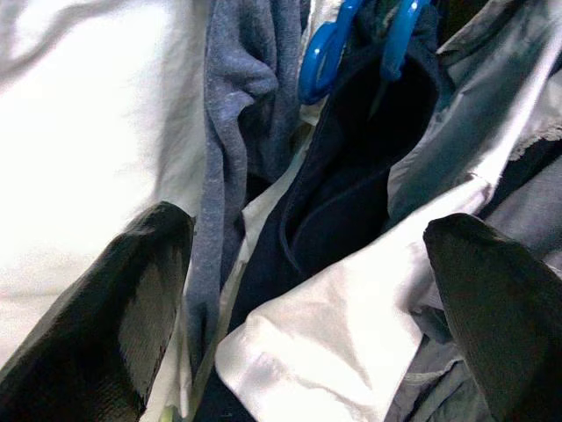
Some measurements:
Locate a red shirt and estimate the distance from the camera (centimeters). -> not in the image
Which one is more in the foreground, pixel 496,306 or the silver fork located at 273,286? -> not in view
Tell me the distance between the camera and pixel 500,331. (in centimeters) -> about 7.1 centimeters
Find a grey-blue cloth and give the pixel. -> 232,132
Estimate the camera's range to pixel 169,263. (in centimeters) -> about 8.2 centimeters
